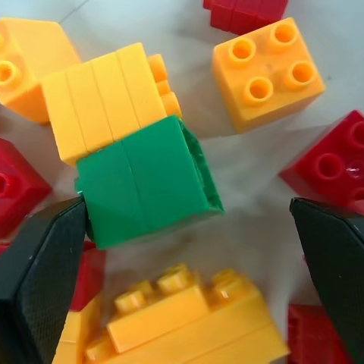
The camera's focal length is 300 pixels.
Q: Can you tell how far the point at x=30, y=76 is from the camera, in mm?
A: ~101 millimeters
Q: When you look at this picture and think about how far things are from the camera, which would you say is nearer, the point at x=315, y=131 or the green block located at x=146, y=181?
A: the green block located at x=146, y=181
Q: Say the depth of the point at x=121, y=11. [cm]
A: ~13 centimeters
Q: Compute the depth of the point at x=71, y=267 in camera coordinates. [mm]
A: ~81 millimeters
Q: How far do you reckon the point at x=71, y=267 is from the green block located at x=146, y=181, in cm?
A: ~3 centimeters
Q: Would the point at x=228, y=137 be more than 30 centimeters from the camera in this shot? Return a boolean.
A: false
